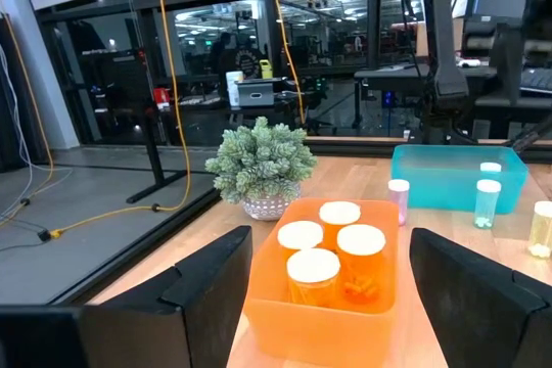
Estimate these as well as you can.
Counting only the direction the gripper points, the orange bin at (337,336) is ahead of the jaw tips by 0.10 meters.
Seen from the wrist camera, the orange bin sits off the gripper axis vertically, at 0.13 meters down.
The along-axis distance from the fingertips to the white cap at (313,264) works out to 0.15 meters.
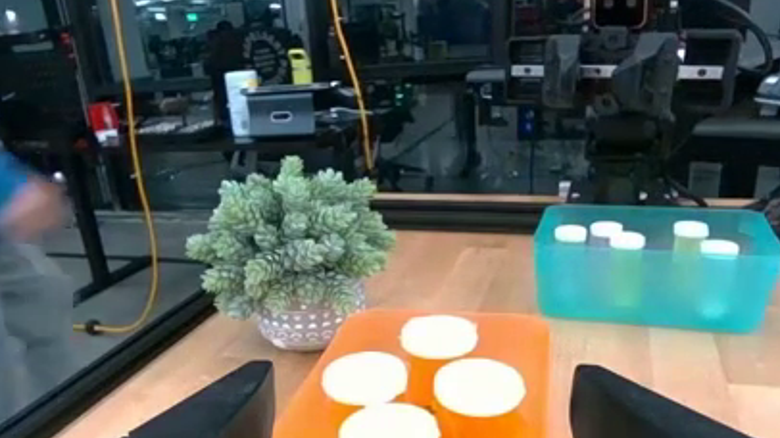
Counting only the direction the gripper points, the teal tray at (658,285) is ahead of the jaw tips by 0.36 meters.
